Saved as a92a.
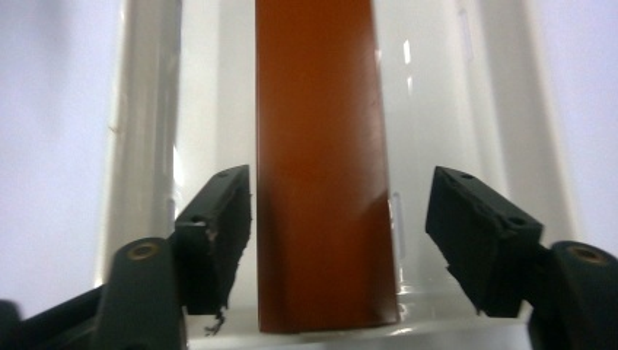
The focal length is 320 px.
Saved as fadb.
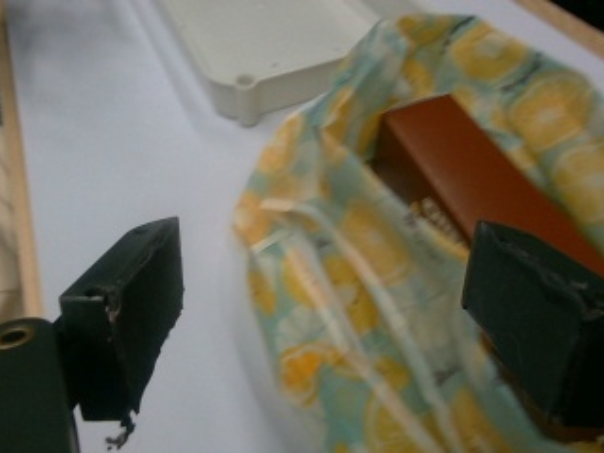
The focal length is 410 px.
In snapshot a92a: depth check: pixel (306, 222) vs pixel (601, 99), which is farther pixel (601, 99)
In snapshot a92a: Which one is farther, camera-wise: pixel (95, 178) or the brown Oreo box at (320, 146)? pixel (95, 178)
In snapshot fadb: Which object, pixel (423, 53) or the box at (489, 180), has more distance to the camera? pixel (423, 53)
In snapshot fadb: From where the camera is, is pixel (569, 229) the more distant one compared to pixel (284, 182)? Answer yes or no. no
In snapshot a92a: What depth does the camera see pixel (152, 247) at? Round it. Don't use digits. seven centimetres
